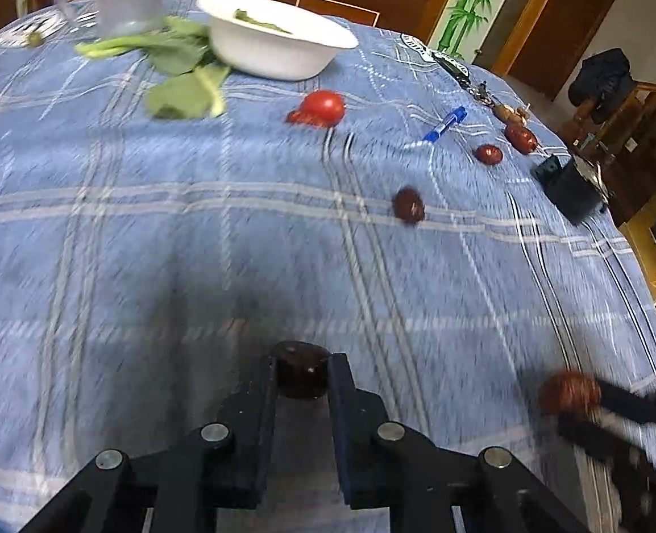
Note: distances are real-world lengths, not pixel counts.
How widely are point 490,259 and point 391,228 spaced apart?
0.078 metres

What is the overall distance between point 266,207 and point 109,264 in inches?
3.54

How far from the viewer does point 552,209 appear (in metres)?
0.289

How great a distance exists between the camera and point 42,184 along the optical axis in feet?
0.506

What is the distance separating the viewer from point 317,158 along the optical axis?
0.749 feet

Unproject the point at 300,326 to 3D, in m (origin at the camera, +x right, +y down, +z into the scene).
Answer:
(-0.012, 0.027, 0.158)

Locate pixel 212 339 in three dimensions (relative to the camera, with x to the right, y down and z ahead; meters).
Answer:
(-0.049, 0.031, 0.141)

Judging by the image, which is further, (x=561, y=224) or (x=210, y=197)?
(x=561, y=224)

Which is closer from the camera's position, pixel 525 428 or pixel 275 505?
pixel 275 505

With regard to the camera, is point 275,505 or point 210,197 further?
point 210,197

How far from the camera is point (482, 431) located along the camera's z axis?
15.3 centimetres

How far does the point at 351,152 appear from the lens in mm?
242

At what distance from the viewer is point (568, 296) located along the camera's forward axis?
23.4 cm

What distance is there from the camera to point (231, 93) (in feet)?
0.817

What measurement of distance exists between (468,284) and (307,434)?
0.444 ft

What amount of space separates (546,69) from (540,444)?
506.0 centimetres

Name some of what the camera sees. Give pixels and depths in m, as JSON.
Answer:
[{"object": "small dark red dried jujube", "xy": [301, 368], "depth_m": 0.121}, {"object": "blue plaid cloth", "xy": [203, 254], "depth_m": 0.163}]

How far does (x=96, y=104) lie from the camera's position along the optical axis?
0.203 m
